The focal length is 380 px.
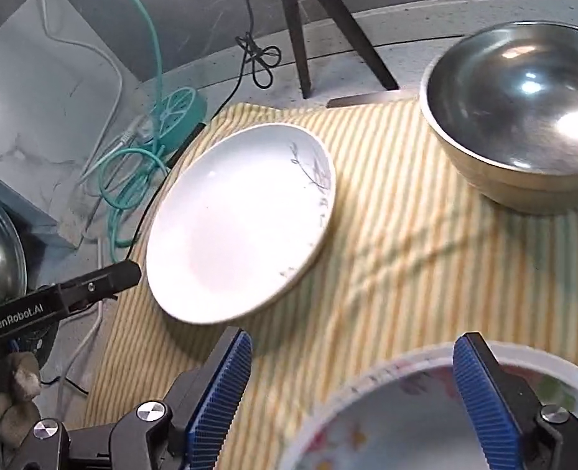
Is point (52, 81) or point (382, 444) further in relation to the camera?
point (52, 81)

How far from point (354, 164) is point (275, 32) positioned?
0.915 ft

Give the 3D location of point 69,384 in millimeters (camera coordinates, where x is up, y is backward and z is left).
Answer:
(-179, -395, 279)

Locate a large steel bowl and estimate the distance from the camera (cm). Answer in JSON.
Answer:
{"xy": [534, 124], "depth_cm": 20.5}

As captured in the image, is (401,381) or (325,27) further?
(325,27)

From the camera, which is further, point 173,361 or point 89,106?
point 89,106

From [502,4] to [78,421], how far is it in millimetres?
659

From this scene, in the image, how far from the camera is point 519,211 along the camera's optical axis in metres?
0.21

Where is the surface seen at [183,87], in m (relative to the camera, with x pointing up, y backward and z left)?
(0.239, -0.585, 0.179)

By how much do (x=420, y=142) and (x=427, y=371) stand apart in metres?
0.18

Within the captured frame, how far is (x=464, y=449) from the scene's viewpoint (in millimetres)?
158

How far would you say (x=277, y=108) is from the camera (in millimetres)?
447

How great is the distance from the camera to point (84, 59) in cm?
52.3

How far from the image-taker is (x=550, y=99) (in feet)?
0.65

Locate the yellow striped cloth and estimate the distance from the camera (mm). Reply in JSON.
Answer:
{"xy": [441, 280], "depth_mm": 215}

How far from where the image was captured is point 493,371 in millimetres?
81

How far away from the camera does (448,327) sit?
0.659 feet

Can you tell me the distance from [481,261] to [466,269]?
0.034 ft

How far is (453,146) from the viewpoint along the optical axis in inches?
6.82
